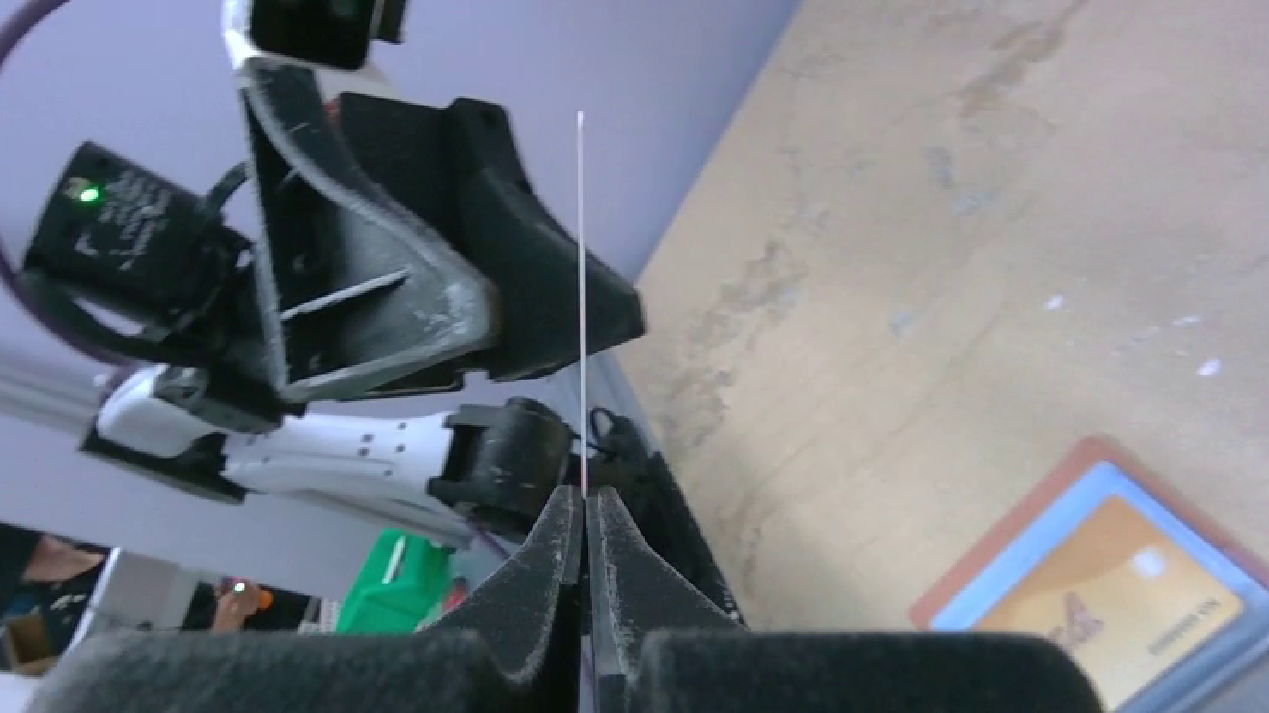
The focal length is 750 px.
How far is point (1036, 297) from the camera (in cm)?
32.6
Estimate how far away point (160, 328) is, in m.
0.29
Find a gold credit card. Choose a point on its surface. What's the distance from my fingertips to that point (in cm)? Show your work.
Where the fingertips would meet: pixel (585, 500), depth: about 15.0 cm
Gold credit card: pixel (1122, 599), depth: about 24.8 cm
Forward = object depth - fingertip depth = 24.8 - 15.0 = 9.8 cm
Right of the fingertips: about 18.0 cm
Down from the fingertips: about 4.4 cm
Straight-line distance = sqrt(forward^2 + right^2 + down^2) = sqrt(9.8^2 + 18.0^2 + 4.4^2) = 21.0 cm
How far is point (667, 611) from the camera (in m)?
0.08
